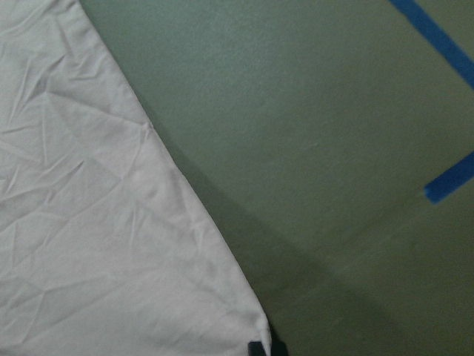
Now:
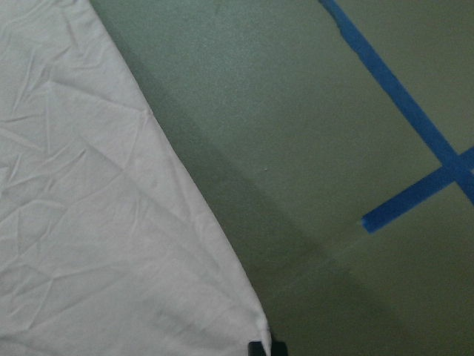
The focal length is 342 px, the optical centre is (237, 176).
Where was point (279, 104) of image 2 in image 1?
[324, 76]
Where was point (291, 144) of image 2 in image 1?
[340, 116]
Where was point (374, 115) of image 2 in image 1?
[428, 79]
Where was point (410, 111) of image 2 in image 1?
[467, 72]
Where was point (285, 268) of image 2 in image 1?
[345, 246]
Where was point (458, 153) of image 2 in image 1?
out of view
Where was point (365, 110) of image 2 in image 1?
[418, 74]
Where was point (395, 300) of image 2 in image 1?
[467, 272]
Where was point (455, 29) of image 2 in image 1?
out of view
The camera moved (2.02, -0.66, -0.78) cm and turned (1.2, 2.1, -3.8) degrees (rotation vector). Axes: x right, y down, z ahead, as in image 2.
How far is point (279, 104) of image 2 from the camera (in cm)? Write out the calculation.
Same point in image 1: (324, 76)
Lens distortion: small
Without the rotation = (324, 76) rotated by (-1.2, -2.1, 3.8) degrees = (316, 90)
Parallax in x = 316 - 279 = 37 px
Pixels from centre = 316 - 237 = 79 px
Depth = (focal length * move right - pixels from centre * move ahead) / parallax = (342 * 2.02 - 79 * (-0.78)) / 37 = (690.84 - (-61.62)) / 37 = 752.46 / 37 = 20.3 cm
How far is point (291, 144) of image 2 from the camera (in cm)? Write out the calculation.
Same point in image 1: (340, 116)
Lens distortion: small
Without the rotation = (340, 116) rotated by (-1.2, -2.1, 3.8) degrees = (330, 130)
Parallax in x = 330 - 291 = 39 px
Pixels from centre = 330 - 237 = 93 px
Depth = (focal length * move right - pixels from centre * move ahead) / parallax = (342 * 2.02 - 93 * (-0.78)) / 39 = (690.84 - (-72.54)) / 39 = 763.38 / 39 = 19.6 cm
